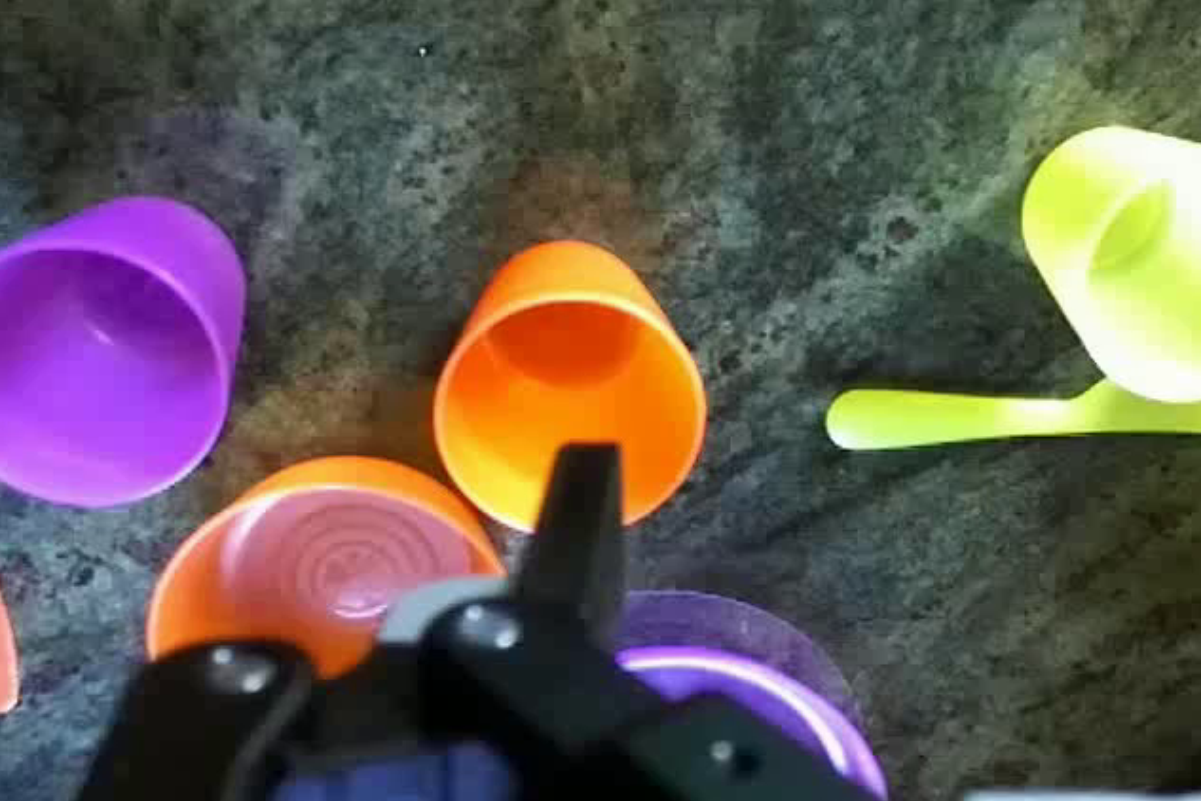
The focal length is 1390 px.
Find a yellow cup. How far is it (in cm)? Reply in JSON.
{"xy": [1171, 224], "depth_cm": 47.8}
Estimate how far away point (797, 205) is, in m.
0.47
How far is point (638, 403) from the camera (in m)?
0.46
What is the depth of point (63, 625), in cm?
49.6
